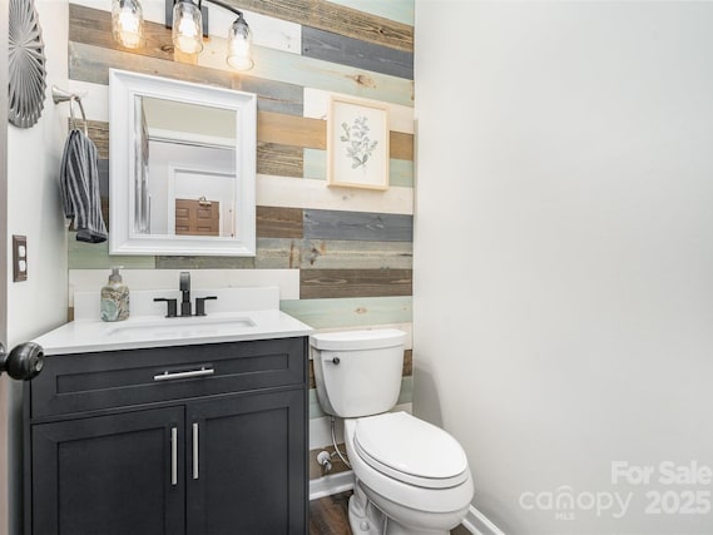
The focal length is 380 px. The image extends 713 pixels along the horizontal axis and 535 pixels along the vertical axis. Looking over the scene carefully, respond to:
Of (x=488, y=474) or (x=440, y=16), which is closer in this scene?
(x=488, y=474)

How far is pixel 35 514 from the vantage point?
3.18 feet

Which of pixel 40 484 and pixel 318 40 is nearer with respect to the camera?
pixel 40 484

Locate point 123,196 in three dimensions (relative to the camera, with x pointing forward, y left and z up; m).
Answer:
(1.45, 0.93, 0.28)

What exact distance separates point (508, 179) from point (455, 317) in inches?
25.1

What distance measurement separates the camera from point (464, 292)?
1.68 metres

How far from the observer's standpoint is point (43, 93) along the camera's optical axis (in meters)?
1.11

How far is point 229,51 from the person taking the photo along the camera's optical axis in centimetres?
154

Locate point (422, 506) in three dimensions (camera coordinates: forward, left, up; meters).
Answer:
(1.16, -0.20, -0.73)

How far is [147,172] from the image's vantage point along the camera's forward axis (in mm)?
1505

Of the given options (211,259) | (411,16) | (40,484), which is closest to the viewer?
(40,484)

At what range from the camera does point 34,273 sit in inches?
43.1

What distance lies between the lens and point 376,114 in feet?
6.29

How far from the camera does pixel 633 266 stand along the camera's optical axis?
110 centimetres

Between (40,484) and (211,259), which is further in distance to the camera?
(211,259)

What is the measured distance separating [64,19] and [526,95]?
1.73 meters

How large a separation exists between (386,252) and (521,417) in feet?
3.17

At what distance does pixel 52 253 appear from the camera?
124cm

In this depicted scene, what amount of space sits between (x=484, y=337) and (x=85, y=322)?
1559 millimetres

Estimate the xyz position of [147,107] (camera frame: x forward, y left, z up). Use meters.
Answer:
(1.49, 0.86, 0.65)

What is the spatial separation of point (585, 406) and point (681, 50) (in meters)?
1.02

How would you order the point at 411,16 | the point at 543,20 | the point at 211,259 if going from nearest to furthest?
the point at 543,20
the point at 211,259
the point at 411,16

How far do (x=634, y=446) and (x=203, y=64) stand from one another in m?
2.07
